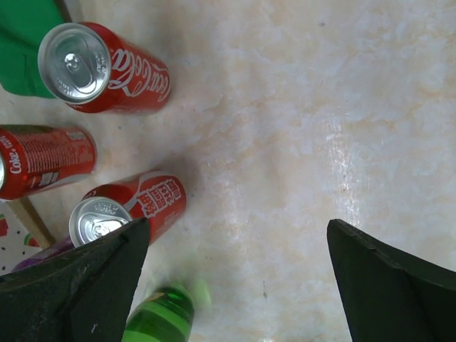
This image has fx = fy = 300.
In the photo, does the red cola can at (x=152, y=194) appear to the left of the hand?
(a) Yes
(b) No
a
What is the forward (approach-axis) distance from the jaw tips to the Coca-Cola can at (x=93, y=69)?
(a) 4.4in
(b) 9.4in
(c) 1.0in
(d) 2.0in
a
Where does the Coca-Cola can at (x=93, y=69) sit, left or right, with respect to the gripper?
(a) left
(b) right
a
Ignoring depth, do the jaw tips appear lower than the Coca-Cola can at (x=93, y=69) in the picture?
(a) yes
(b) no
a
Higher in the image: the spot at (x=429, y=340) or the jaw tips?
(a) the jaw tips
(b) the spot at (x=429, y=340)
a
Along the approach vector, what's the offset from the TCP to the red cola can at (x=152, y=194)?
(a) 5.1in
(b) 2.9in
b
